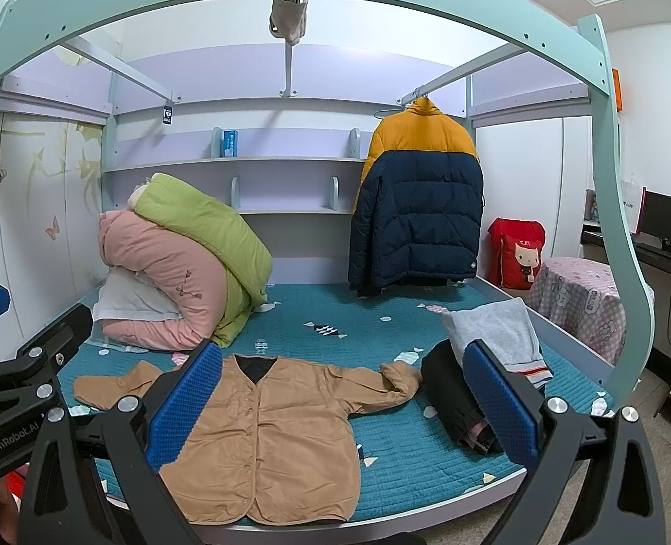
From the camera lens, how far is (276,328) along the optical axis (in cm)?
107.1

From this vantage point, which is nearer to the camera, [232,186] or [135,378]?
[135,378]

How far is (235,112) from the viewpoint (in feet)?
3.83

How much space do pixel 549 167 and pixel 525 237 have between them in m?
0.58

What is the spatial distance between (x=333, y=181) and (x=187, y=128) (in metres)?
0.74

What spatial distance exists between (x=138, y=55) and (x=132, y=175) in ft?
2.07

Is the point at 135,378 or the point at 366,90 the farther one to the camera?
the point at 366,90

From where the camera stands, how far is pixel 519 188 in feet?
5.06

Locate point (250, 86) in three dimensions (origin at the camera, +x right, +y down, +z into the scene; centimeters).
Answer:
(-38.9, -82.7, 111.2)

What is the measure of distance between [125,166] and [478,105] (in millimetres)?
1710

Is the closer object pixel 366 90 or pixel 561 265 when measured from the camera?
pixel 561 265

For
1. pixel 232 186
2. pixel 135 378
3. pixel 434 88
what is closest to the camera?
pixel 135 378

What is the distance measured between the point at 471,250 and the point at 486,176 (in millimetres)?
642

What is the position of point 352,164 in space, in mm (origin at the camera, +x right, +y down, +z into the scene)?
(77, -489, 1295)

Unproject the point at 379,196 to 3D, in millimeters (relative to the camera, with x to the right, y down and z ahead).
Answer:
(161, -279, 1064)

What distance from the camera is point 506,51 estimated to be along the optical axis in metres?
0.51

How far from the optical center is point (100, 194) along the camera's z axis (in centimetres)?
107.0

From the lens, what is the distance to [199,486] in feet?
1.33

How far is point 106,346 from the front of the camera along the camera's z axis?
79.6 centimetres

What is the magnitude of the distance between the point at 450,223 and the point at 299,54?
1.02m

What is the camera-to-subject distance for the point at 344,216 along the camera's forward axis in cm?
140.6

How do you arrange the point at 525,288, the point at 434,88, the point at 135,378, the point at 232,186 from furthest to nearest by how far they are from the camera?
the point at 525,288 → the point at 232,186 → the point at 434,88 → the point at 135,378

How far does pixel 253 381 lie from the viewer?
75.8 cm
